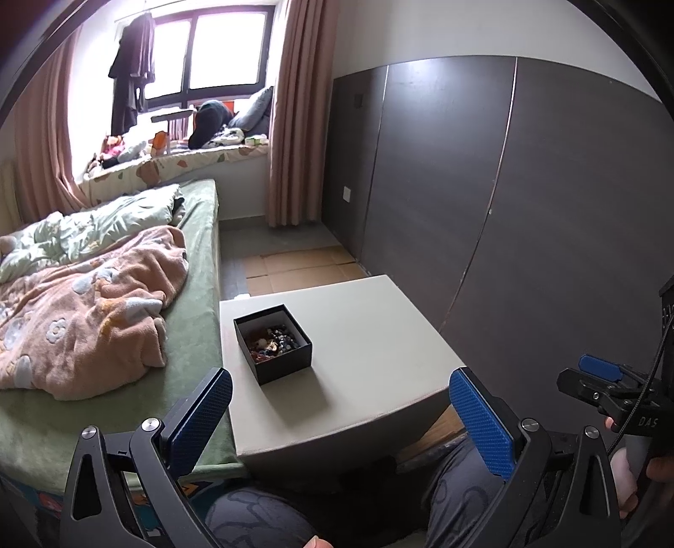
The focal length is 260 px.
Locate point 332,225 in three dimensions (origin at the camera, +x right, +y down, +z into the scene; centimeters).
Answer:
(-4.7, -49.3, 185.4)

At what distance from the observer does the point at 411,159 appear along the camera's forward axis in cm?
95.8

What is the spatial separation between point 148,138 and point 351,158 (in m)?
1.93

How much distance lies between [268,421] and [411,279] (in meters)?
0.93

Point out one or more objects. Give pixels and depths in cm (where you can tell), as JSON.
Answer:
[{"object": "pink blanket", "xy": [84, 303]}, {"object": "small open black box", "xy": [273, 344], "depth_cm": 43.1}, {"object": "dark panelled wall", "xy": [527, 202], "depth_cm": 54.9}, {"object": "pale grey low table", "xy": [371, 350], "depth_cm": 48.3}, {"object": "bed", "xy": [192, 329], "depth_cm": 46.9}]

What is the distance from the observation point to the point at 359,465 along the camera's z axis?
575 millimetres

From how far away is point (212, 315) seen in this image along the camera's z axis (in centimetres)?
51.8

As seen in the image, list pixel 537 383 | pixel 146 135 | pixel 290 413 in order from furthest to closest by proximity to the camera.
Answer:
pixel 146 135 > pixel 537 383 > pixel 290 413

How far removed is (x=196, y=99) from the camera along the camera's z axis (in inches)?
66.92

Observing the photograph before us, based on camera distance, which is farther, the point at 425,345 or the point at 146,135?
the point at 146,135

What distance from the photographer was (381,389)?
0.41 m

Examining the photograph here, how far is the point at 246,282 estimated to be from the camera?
133.9cm

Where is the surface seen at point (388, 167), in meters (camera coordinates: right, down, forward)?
(0.235, -0.595, 1.113)

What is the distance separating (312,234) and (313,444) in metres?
1.66

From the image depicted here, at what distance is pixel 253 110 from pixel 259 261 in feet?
3.96

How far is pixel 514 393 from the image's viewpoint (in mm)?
661

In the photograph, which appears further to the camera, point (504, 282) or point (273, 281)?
point (273, 281)

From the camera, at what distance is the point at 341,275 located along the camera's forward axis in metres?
1.46
